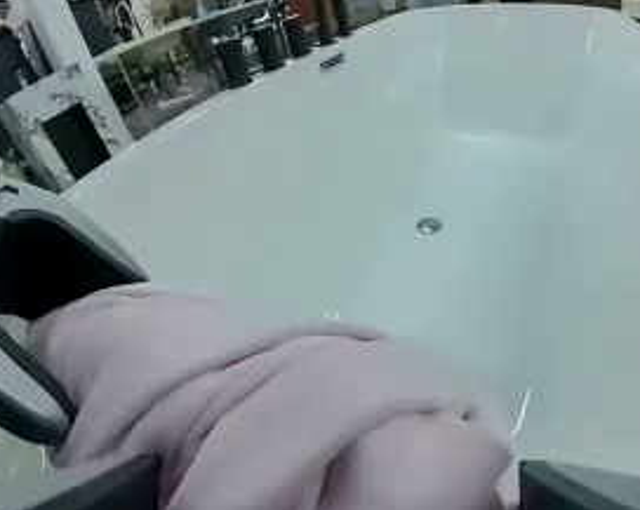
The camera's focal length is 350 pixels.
Say whether the surface at (471, 64) is located less than 30 inches from the camera that shot this. Answer in JSON.
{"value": false}
Kindly provide the distance between the surface at (250, 207) and the surface at (596, 15). I need it in inches. Answer in JSON.
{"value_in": 47.5}
What distance separates the surface at (502, 269) from the surface at (156, 219)? I need it in inches. Answer in JSON.
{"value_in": 26.6}
The surface at (471, 144) to the surface at (471, 64), how far? I need it in inches. Answer in JSON.
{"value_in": 11.4}
